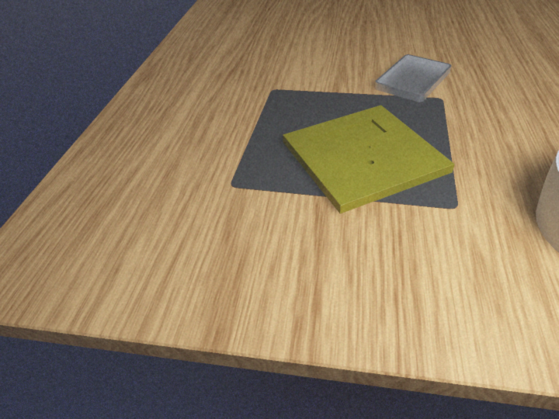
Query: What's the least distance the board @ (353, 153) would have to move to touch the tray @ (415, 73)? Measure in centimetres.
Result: 6 centimetres
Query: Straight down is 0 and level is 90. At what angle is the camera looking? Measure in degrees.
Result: 45 deg
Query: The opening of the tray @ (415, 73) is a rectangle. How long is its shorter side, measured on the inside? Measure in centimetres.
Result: 8 centimetres
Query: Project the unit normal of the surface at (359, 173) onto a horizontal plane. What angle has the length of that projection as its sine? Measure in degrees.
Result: 0 deg
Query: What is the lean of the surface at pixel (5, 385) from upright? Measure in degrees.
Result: 90 deg
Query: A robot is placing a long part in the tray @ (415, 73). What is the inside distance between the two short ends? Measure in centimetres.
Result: 12 centimetres
